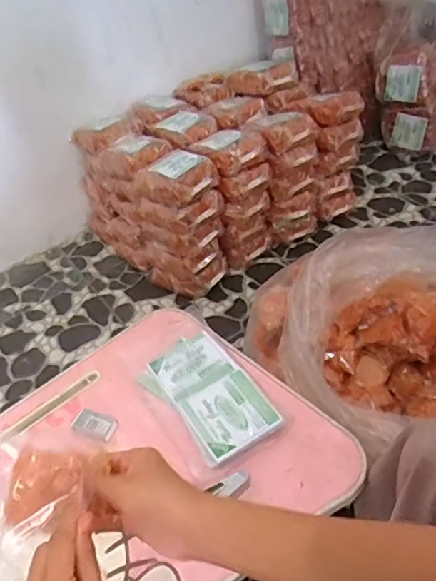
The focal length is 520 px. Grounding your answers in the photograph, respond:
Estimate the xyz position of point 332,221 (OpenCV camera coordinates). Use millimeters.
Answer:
(274, -165, 1248)

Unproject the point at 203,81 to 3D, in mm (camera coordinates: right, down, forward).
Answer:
(-36, -503, 1252)

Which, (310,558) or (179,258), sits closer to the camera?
(310,558)

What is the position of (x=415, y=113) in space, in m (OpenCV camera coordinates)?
(0.491, -0.440, 1.287)

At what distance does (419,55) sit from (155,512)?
127.2 centimetres

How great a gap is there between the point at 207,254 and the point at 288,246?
0.739ft

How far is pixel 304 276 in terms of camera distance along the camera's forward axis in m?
0.70

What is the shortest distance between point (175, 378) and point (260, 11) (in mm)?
948

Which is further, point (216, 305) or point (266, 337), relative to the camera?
point (216, 305)

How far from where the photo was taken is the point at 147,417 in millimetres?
641

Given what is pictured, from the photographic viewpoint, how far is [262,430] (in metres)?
0.59

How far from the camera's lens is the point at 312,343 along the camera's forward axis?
663 mm

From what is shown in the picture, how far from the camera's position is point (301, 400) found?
2.060 ft

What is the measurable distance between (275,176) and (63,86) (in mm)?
507

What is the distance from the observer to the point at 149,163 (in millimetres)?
1083

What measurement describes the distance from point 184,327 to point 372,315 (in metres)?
0.27

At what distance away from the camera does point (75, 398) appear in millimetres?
684

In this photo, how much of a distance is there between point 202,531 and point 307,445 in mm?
252

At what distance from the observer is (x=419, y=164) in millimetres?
1328

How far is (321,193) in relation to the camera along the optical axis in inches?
47.71

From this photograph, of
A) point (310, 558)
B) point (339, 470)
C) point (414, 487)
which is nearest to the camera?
point (310, 558)

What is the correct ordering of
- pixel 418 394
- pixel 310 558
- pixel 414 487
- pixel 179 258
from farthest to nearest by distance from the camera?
1. pixel 179 258
2. pixel 418 394
3. pixel 414 487
4. pixel 310 558

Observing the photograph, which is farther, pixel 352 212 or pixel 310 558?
pixel 352 212
